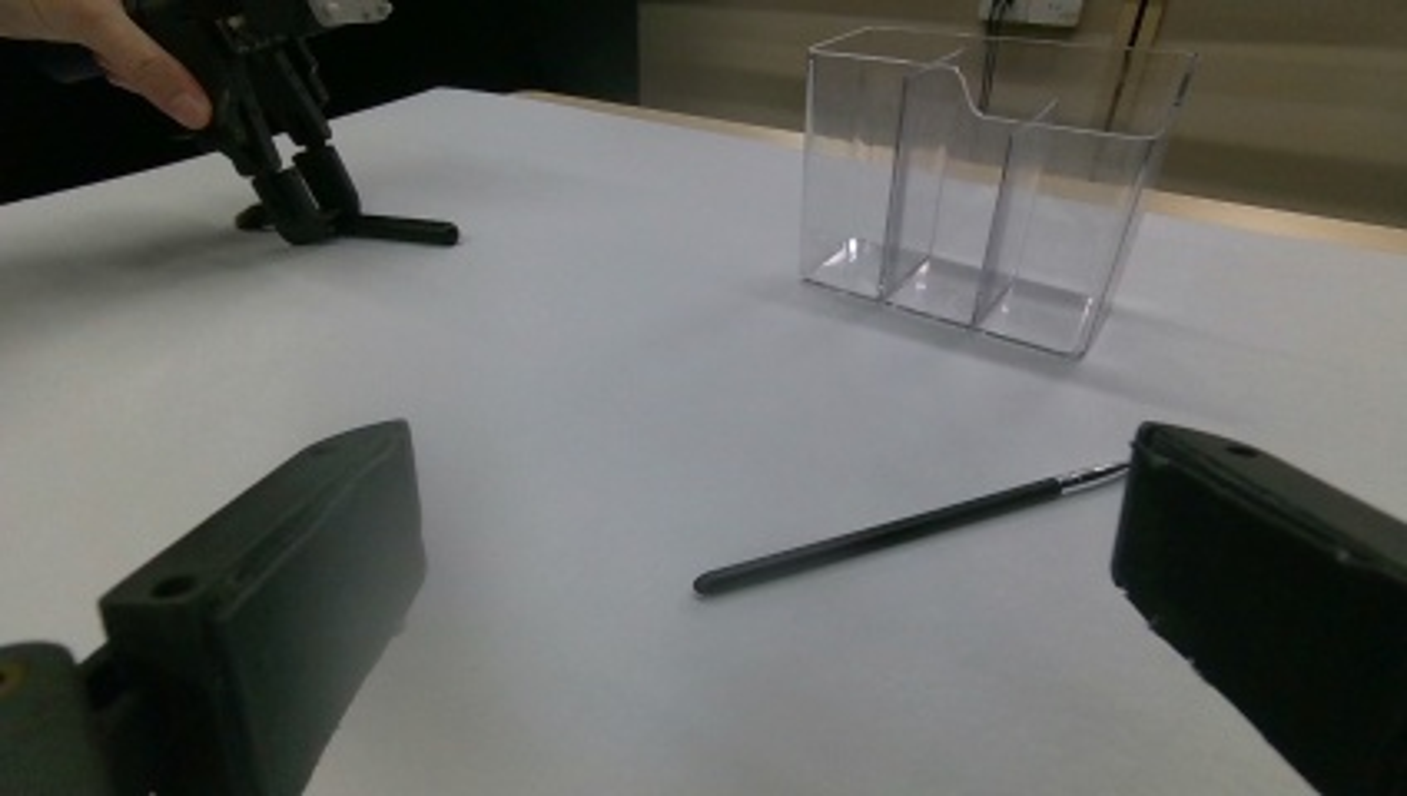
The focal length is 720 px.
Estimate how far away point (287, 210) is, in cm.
37.5
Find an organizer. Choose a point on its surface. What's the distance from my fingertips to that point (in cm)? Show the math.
Where the fingertips would meet: pixel (759, 438), depth ≈ 11.2 cm
Organizer: pixel (990, 140), depth ≈ 25.3 cm
Ahead = object depth - fingertip depth = 25.3 - 11.2 = 14.1 cm
Right of the fingertips ≈ 9.3 cm
Down from the fingertips ≈ -9.6 cm
Total distance = √(ahead² + right² + down²) = √(14.1² + 9.3² + (-9.6)²) = 19.4 cm
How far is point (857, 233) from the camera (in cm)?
30.5
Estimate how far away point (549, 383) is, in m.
0.278
